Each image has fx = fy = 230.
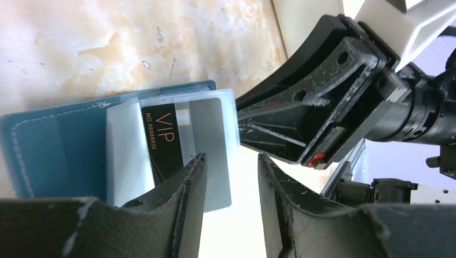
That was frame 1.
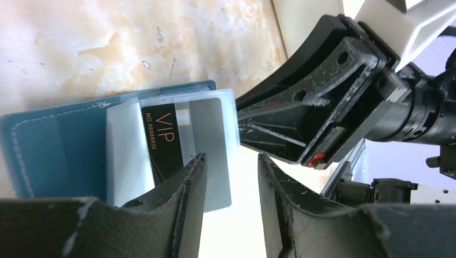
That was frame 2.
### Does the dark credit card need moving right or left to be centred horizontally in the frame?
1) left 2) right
2) right

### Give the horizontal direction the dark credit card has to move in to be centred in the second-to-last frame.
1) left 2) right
2) right

